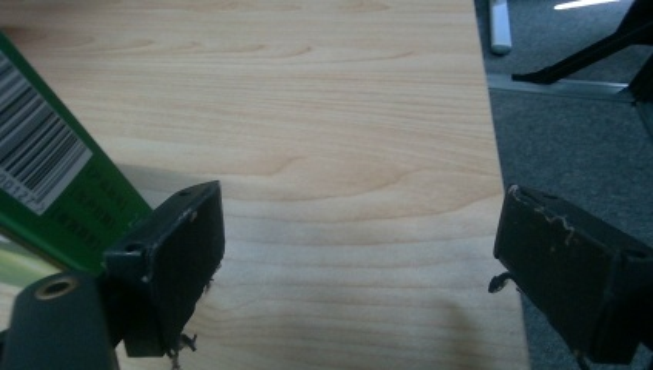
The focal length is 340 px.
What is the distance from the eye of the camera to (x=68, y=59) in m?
0.23

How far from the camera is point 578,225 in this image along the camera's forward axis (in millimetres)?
69

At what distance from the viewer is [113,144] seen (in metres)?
0.18

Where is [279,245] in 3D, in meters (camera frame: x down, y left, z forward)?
(0.025, 0.019, 0.134)

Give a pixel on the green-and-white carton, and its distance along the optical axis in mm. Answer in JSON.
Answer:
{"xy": [46, 178], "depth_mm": 81}

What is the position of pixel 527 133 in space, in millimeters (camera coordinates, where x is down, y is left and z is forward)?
(-147, -578, 955)

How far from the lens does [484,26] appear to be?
130.1 centimetres

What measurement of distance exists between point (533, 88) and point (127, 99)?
47.35 inches

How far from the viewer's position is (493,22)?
1264 millimetres

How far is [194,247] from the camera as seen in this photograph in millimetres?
78

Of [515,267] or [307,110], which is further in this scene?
[307,110]

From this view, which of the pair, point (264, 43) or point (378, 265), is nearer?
point (378, 265)

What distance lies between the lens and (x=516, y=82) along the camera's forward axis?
3.596ft

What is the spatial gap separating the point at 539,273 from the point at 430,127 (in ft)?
0.35

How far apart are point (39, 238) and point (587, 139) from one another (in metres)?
1.17

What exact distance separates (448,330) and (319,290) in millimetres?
46

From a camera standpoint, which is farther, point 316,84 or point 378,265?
point 316,84

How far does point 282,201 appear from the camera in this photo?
148 mm
